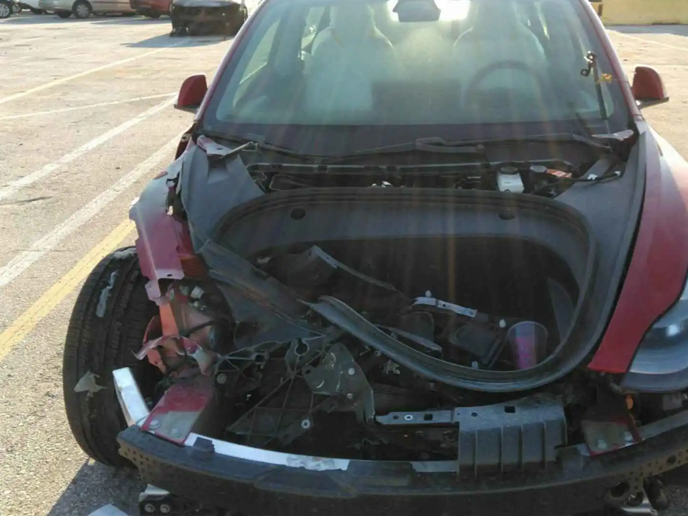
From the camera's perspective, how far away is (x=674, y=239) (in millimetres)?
2183

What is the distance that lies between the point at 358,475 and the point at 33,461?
5.50 feet

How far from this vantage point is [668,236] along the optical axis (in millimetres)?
2194

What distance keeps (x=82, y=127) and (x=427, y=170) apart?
7027mm

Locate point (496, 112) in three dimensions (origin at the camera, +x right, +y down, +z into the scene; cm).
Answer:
(64, -61, 311)

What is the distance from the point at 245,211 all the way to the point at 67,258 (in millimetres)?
2757

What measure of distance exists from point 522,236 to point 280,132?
1.21 m

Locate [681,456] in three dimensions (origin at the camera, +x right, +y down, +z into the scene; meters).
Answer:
(0.85, 0.50, 1.86)

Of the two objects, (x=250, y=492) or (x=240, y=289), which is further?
(x=240, y=289)

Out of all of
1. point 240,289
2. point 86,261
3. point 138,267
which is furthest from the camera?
point 86,261

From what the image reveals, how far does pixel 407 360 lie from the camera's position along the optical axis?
6.58 ft

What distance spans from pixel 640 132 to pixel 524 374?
1.32 m

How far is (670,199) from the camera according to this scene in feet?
7.69

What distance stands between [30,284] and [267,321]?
2.80 m

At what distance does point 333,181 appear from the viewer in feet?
9.20

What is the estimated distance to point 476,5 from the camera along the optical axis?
3.46 metres

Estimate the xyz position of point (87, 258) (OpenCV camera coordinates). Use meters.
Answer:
(-1.64, 0.00, 4.94)

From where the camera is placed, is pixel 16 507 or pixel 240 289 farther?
pixel 16 507

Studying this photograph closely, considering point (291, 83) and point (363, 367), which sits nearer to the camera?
point (363, 367)

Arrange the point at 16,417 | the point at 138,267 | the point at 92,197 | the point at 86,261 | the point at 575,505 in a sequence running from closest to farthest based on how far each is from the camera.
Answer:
1. the point at 575,505
2. the point at 138,267
3. the point at 16,417
4. the point at 86,261
5. the point at 92,197

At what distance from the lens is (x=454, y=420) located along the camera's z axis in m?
1.91

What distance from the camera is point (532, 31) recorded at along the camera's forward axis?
3390mm

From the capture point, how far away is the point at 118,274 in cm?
272
